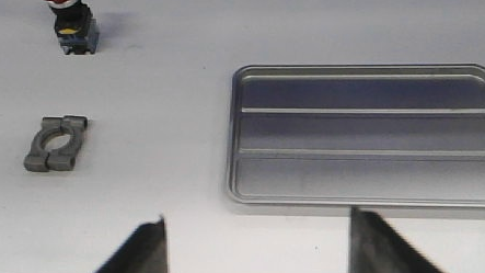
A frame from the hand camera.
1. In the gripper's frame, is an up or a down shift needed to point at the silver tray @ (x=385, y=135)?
In the gripper's own frame, pointing straight at the silver tray @ (x=385, y=135) requires the gripper to move down.
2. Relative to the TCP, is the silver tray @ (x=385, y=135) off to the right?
Yes.
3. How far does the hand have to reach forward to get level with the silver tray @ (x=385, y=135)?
Moving straight along its axis, the tool tip reaches the level of the silver tray @ (x=385, y=135) after 32.5 cm.
